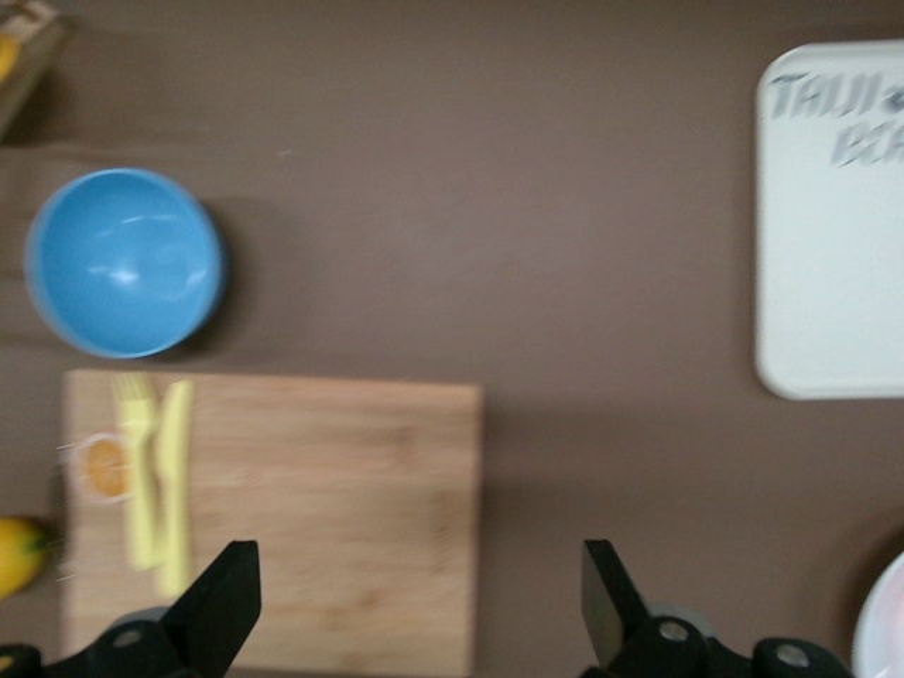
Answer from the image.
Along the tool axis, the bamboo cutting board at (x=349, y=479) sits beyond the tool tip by 0.261m.
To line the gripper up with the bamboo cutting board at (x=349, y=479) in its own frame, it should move 0.074m to the left and 0.067m down.
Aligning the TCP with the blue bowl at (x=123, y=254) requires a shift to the left.
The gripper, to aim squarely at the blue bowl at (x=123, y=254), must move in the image up.
